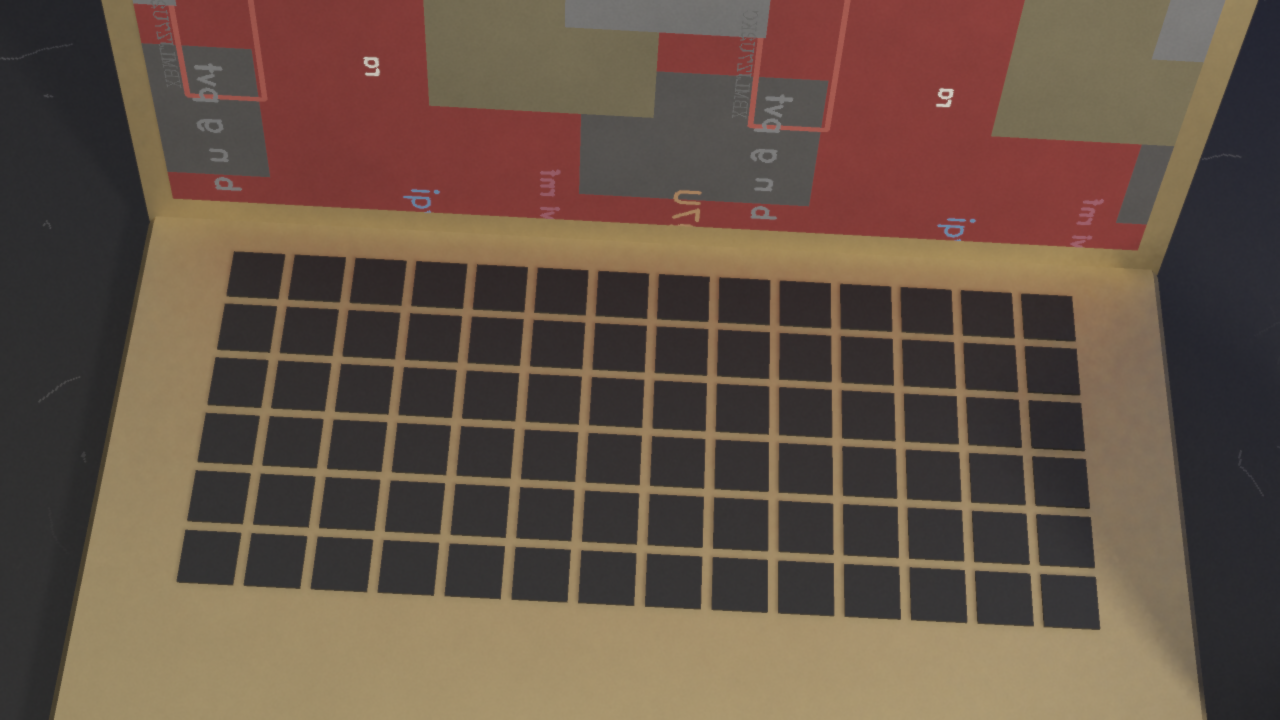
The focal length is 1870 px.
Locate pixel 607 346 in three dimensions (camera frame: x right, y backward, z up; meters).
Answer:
(-0.010, -0.573, 0.004)

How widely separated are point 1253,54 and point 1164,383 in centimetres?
14.9

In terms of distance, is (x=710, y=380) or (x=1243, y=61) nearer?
(x=710, y=380)

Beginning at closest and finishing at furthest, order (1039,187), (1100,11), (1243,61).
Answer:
(1100,11) → (1039,187) → (1243,61)

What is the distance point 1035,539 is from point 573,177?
176 mm

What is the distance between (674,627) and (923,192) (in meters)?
0.154

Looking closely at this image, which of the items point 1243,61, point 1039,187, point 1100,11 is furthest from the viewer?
point 1243,61

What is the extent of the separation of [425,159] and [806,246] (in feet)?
0.403

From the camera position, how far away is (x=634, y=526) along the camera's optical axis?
54.4 cm

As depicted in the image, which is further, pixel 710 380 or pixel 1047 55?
pixel 710 380

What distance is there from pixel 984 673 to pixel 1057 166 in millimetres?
153

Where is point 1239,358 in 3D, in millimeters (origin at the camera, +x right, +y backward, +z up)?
(190, -594, 0)

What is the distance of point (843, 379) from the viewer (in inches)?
22.44

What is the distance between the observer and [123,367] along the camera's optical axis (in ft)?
1.853

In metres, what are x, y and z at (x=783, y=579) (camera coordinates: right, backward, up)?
(0.041, -0.537, -0.063)

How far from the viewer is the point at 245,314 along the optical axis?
0.574 m

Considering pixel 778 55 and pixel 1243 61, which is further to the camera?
pixel 1243 61

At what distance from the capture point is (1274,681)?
1.775ft

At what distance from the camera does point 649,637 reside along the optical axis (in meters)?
0.528

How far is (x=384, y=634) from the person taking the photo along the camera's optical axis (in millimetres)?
526

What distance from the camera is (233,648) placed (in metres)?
0.522

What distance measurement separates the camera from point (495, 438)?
55.6 centimetres

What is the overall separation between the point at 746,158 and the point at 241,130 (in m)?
0.152
